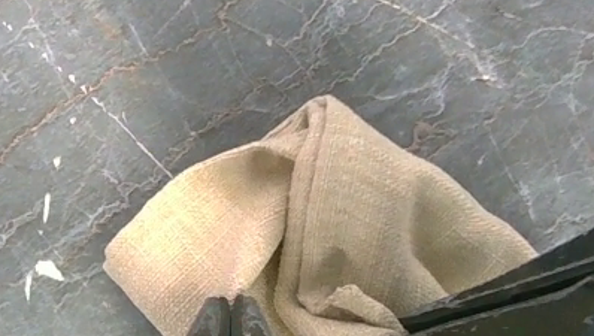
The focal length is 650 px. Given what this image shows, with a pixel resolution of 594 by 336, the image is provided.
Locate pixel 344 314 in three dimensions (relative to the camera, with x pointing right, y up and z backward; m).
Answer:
(0.012, -0.037, -0.163)

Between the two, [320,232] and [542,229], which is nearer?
[320,232]

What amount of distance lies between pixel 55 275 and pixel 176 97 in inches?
2.40

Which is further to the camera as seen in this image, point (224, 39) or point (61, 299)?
point (224, 39)

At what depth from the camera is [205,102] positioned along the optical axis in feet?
0.62

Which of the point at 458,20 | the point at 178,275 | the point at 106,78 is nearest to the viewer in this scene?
the point at 178,275

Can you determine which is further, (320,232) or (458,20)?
(458,20)

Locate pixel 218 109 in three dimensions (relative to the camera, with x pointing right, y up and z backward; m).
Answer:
(-0.023, 0.017, -0.190)

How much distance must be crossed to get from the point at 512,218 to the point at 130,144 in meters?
0.12

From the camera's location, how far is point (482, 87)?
20.8 cm

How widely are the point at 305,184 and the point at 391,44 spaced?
62 millimetres

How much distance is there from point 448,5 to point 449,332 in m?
0.12

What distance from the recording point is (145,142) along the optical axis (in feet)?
0.60

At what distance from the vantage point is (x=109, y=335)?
0.555ft

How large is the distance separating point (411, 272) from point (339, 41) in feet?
0.24

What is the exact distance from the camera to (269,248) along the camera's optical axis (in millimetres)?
166

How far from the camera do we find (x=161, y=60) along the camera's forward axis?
0.19m

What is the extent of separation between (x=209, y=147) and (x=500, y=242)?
84 mm

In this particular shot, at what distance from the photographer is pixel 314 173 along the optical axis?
16.7 cm

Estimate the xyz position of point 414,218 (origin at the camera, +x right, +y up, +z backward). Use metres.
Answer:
(0.030, -0.014, -0.173)

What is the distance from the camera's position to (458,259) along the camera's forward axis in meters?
0.18

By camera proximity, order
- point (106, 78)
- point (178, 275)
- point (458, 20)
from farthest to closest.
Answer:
point (458, 20) > point (106, 78) > point (178, 275)

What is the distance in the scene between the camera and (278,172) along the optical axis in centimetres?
17.0
